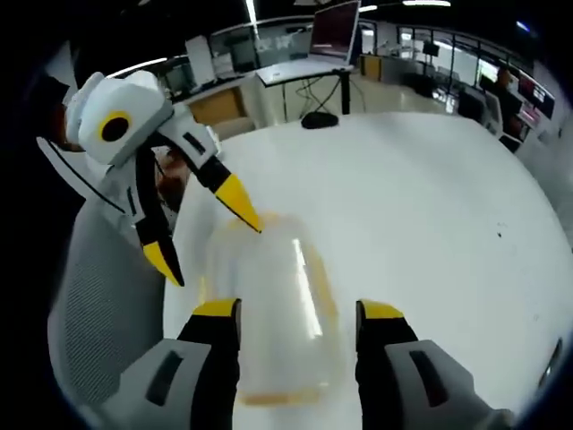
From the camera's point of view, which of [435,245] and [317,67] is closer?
[435,245]

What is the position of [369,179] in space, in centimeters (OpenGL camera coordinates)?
(13.1, 6.7, -30.9)

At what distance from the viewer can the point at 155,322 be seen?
22.0 cm

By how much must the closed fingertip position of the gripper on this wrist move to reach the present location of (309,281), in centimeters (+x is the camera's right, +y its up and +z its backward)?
(0.6, -2.0, -8.8)

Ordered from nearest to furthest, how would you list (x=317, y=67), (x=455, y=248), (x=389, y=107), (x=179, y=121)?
(x=179, y=121) < (x=455, y=248) < (x=317, y=67) < (x=389, y=107)

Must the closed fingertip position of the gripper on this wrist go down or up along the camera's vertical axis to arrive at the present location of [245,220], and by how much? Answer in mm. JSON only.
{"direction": "up", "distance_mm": 53}

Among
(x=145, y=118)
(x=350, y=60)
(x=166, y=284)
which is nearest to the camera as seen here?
(x=145, y=118)

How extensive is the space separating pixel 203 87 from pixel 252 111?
0.617 m

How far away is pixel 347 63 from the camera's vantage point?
15.35 inches

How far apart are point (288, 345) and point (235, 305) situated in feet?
0.385

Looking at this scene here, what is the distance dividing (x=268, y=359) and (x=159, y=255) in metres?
0.154

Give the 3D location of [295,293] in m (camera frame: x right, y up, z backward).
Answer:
(0.001, -0.088, -0.210)

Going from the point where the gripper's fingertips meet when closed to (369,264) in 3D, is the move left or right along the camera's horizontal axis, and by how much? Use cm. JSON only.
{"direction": "right", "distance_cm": 8.2}

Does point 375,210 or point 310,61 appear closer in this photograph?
point 375,210

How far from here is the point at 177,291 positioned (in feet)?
0.742

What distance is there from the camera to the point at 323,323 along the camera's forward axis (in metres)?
0.183

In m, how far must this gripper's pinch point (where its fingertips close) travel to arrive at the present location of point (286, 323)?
0.089

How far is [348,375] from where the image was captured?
0.464 ft

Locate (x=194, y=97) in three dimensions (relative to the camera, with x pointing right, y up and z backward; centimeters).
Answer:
(-89.4, 108.4, -127.6)

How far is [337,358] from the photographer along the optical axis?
0.156 m

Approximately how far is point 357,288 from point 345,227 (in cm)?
8.8

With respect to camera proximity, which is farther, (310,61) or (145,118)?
(310,61)

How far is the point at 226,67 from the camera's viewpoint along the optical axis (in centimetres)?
344.7

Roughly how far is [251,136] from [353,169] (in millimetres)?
300

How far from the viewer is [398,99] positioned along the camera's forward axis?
2.487 m

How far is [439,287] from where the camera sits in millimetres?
178

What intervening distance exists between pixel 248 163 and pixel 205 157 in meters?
0.272
